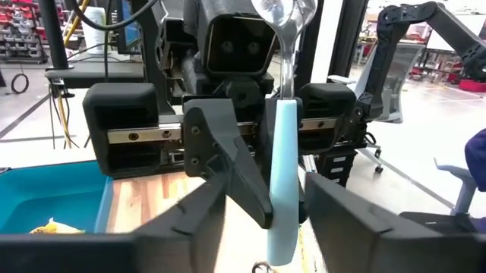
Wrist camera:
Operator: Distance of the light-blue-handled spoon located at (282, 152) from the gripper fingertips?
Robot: 0.015 m
